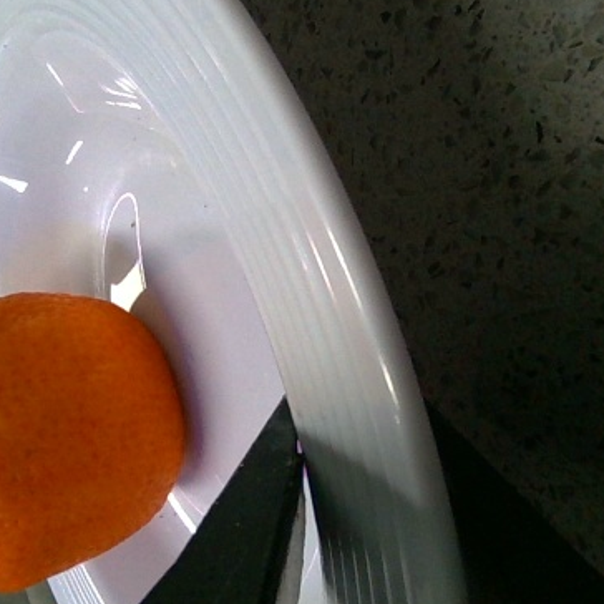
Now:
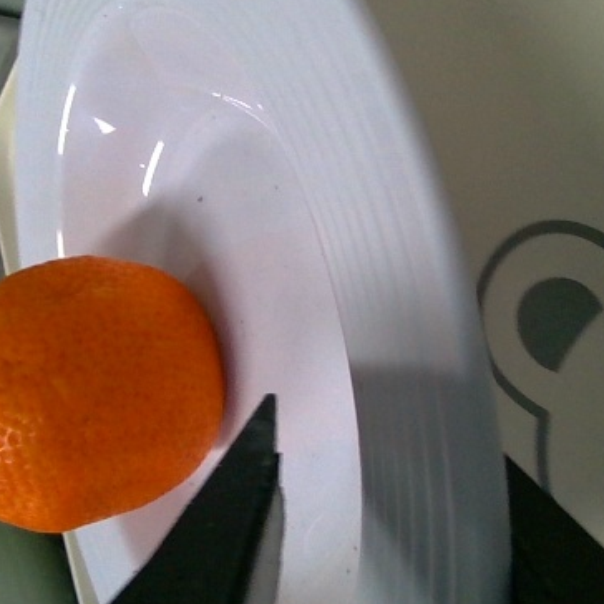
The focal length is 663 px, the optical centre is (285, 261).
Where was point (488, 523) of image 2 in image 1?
on the gripper
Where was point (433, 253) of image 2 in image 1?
moved
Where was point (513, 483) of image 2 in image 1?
on the gripper
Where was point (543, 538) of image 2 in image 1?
on the gripper
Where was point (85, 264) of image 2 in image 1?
moved
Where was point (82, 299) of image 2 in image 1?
moved
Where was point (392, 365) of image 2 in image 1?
moved
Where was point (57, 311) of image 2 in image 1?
moved
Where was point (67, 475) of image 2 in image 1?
moved
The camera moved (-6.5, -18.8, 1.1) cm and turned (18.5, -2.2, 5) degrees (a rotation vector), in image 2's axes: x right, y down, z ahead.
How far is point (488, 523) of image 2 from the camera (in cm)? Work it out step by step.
In image 1: it moves with the camera, so can't triangulate
Depth by eye ≈ 6.7 cm
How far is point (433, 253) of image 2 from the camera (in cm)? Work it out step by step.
In image 1: it moved, so can't triangulate
Depth by eye ≈ 6.4 cm
